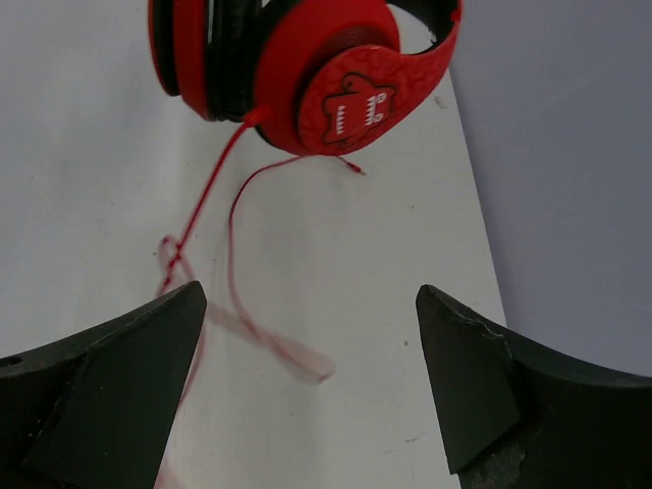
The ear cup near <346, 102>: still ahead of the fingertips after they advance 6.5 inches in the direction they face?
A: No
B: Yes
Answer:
A
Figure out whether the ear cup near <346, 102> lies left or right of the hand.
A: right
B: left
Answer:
A
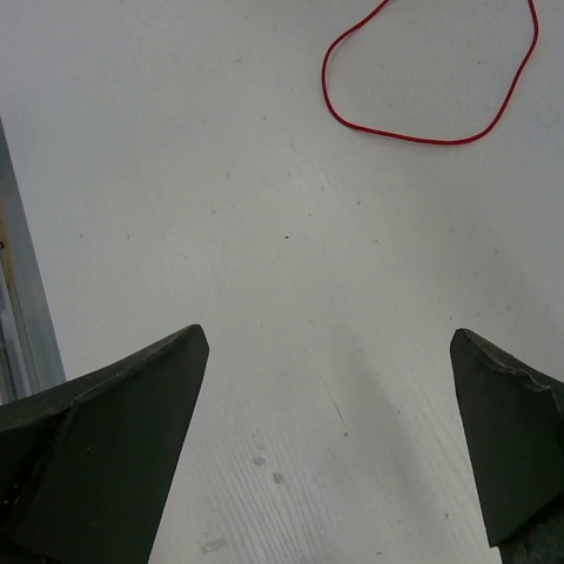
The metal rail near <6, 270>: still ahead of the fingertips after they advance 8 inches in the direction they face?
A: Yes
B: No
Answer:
B
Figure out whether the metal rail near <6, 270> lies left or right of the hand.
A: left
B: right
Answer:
A
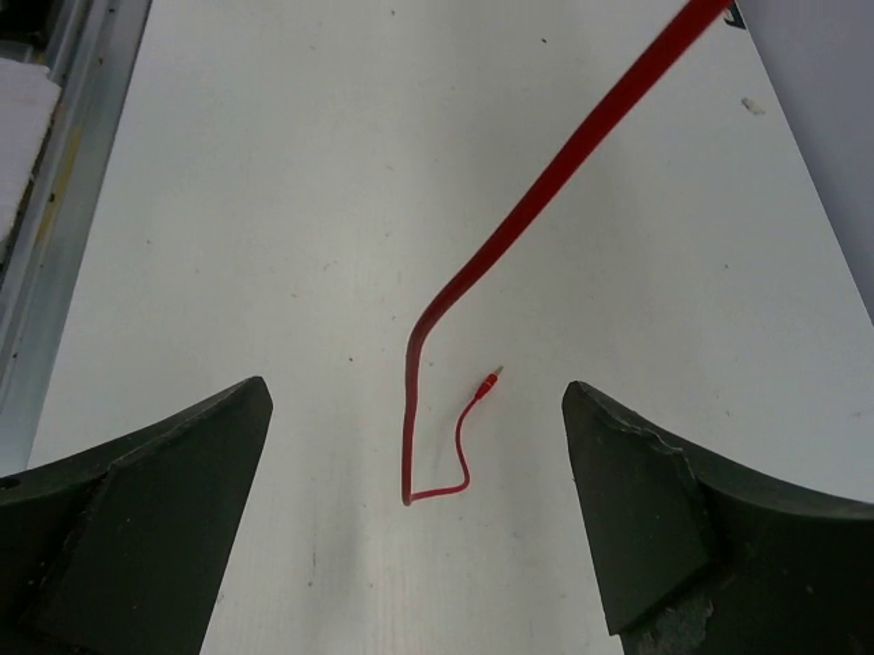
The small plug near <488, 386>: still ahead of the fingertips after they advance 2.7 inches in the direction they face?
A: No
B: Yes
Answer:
B
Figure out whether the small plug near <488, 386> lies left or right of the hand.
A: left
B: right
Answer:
B
